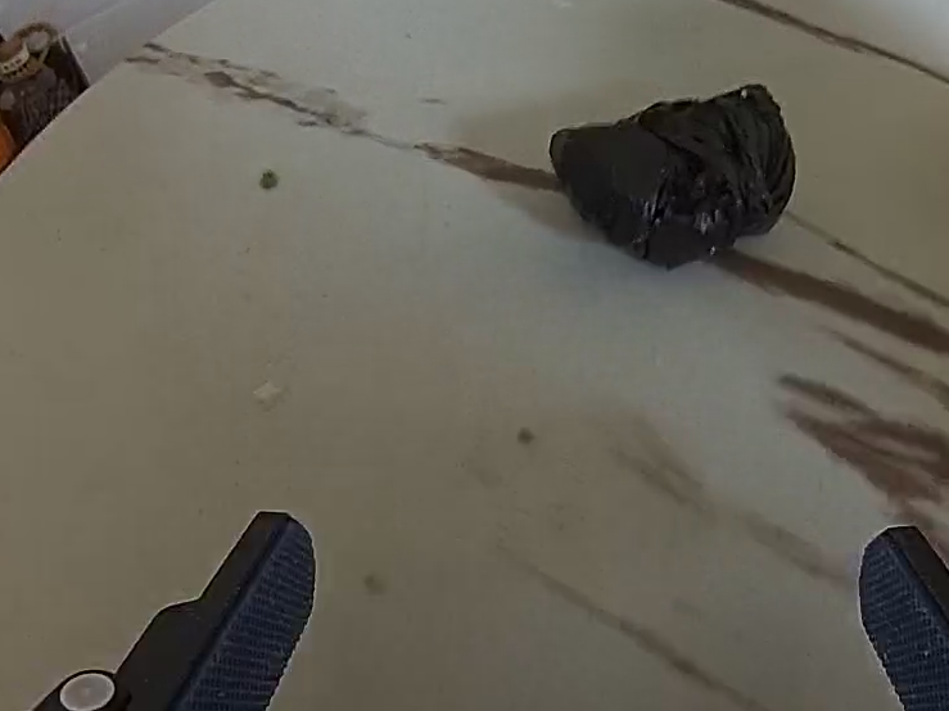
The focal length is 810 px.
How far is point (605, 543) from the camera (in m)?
0.159
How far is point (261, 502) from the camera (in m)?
0.158
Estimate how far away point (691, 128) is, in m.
0.186
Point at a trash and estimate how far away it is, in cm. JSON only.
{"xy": [682, 177], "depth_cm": 18.3}
